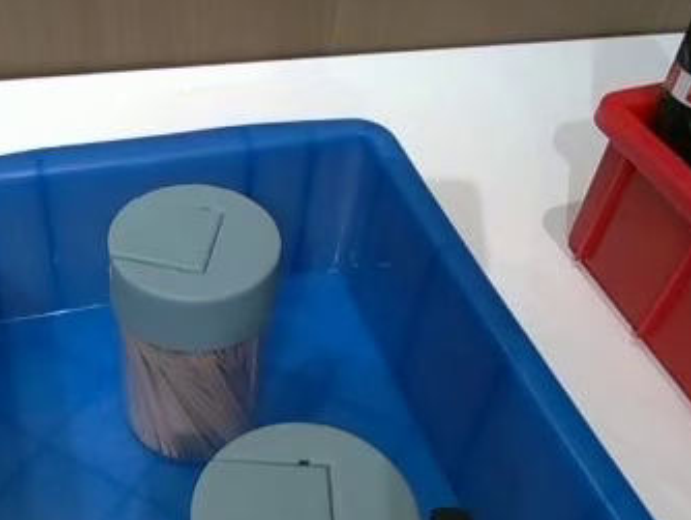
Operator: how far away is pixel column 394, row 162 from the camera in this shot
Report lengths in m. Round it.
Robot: About 0.29 m.
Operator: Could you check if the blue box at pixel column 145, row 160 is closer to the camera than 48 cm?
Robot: Yes.
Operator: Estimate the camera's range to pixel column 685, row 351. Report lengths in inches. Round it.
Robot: About 13 in.
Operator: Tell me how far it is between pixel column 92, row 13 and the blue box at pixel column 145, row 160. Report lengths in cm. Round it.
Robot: About 18 cm.
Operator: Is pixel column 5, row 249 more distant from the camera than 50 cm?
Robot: No.
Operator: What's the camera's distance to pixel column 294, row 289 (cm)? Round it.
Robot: About 34 cm.
